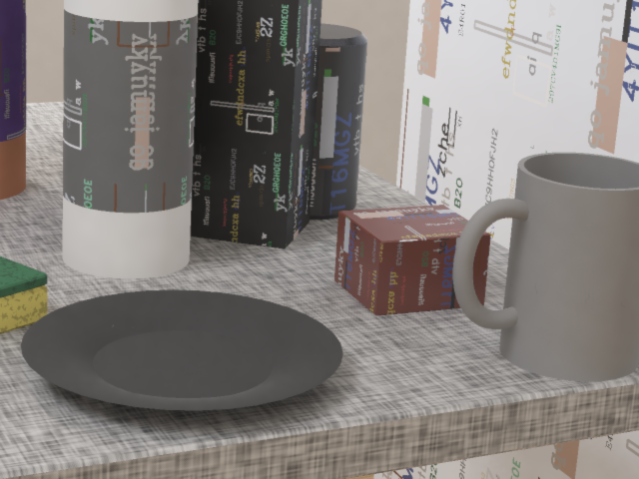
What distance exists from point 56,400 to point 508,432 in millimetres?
222

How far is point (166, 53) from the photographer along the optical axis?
2.787 ft

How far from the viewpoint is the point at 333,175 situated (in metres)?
1.005

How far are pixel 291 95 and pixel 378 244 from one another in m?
0.134

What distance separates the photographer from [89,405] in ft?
2.334

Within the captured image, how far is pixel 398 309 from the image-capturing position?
85.1 cm

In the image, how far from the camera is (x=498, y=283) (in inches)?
35.90

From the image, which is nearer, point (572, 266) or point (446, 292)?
point (572, 266)

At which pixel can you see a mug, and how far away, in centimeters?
(564, 267), 75.8 centimeters

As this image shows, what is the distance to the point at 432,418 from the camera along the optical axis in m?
0.730

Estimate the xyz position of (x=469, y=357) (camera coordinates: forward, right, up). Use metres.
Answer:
(0.796, 0.079, -0.062)

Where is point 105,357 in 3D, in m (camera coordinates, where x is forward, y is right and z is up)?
(0.757, -0.107, -0.059)

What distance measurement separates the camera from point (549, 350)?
2.536ft

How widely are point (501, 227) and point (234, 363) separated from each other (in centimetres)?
59.8

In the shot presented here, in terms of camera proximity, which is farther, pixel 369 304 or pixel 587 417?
pixel 369 304

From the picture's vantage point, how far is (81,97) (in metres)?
0.857

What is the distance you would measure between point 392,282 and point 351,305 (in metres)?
0.031

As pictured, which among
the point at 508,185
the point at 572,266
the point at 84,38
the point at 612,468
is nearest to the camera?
the point at 572,266
